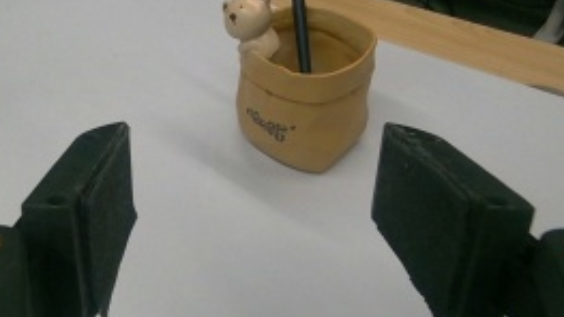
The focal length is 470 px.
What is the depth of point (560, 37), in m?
1.508
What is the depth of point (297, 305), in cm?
23.7
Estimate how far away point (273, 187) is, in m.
0.294
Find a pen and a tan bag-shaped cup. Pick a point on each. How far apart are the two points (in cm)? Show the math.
Pen: pixel (299, 5), depth ≈ 27.9 cm
Tan bag-shaped cup: pixel (303, 110), depth ≈ 25.9 cm
Offset across the image ≈ 6.5 cm
Depth offset = 27.9 − 25.9 = 2.0 cm
Total distance = √(offset across the image² + depth offset²) = √(6.5² + 2.0²) = 6.8 cm
